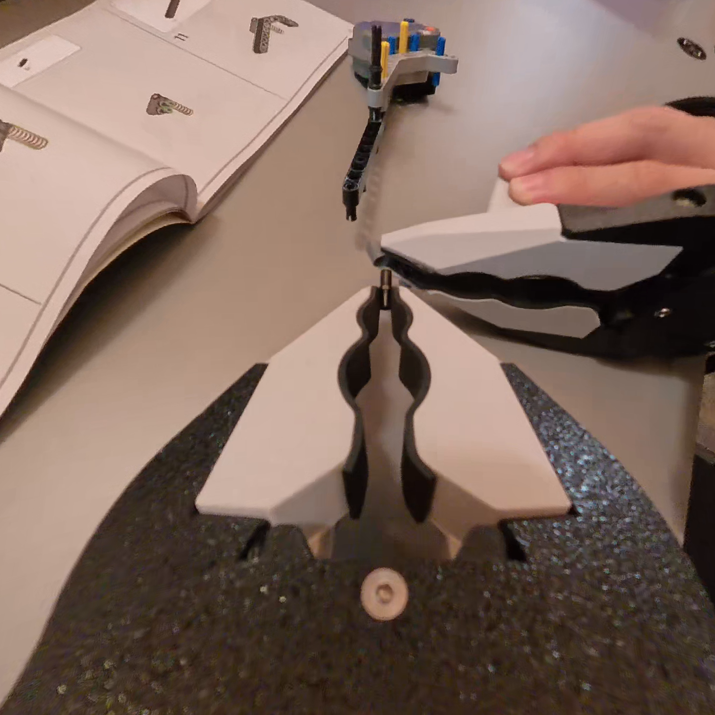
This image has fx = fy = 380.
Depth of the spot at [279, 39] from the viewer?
23.1 centimetres
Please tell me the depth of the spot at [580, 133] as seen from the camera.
13.3 centimetres
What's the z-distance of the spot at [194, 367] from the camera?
15.8 centimetres
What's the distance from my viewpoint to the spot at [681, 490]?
17.4 centimetres
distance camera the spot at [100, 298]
16.1 centimetres
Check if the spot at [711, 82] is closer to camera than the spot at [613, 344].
no
